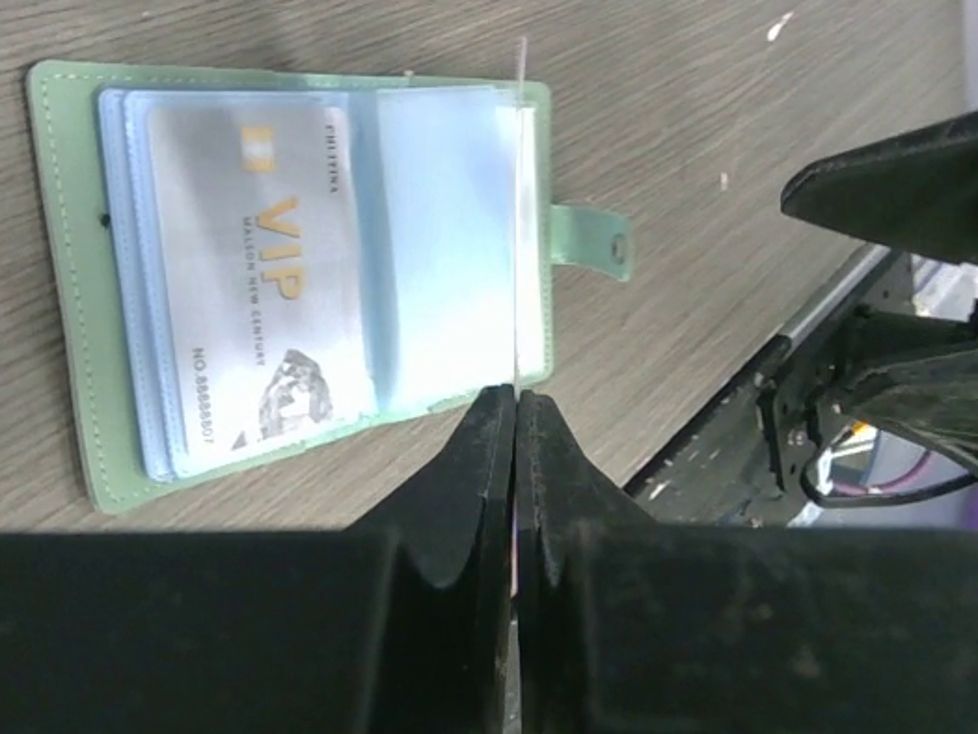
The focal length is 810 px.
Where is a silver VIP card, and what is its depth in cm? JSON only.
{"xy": [248, 151], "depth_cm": 19.9}
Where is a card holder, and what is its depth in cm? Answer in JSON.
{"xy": [73, 90], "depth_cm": 17.8}
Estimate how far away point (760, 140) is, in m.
0.40
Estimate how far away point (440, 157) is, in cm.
24.2
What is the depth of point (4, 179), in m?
0.17
